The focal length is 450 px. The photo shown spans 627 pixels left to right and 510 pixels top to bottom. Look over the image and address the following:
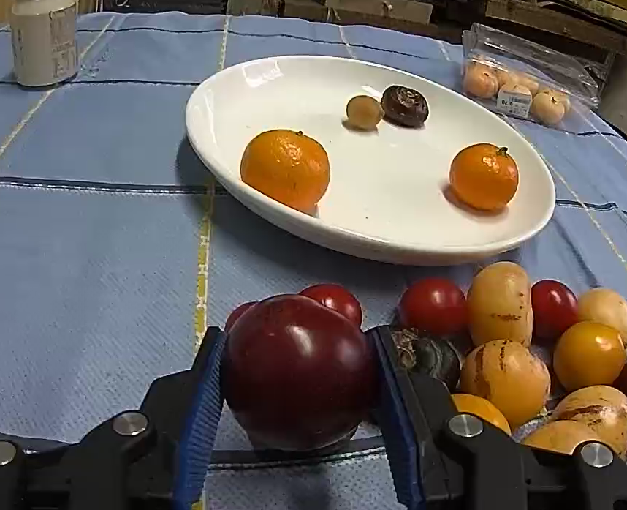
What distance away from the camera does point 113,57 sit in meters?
0.40

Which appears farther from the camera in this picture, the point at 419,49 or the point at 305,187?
the point at 419,49

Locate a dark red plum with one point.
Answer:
(297, 370)

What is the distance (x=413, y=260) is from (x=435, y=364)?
57 mm

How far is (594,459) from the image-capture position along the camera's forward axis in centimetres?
6.4

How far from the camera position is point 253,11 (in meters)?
1.23

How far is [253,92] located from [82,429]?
270 millimetres

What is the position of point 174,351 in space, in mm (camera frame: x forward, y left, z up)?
(181, 59, -41)

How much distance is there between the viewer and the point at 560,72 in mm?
448

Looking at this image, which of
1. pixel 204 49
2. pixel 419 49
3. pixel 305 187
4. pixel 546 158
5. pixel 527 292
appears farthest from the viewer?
pixel 419 49

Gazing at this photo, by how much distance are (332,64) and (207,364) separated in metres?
0.34

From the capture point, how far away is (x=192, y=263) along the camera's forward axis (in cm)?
22.0

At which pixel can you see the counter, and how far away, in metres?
[6,241], 0.203 metres

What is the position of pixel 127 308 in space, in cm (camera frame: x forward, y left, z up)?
(19.2, 8.4, -2.5)

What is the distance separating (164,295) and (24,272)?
76 mm

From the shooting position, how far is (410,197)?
11.19 inches

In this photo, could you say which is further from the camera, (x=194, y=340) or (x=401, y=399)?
(x=194, y=340)

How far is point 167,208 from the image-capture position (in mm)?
247

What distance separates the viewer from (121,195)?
9.75 inches
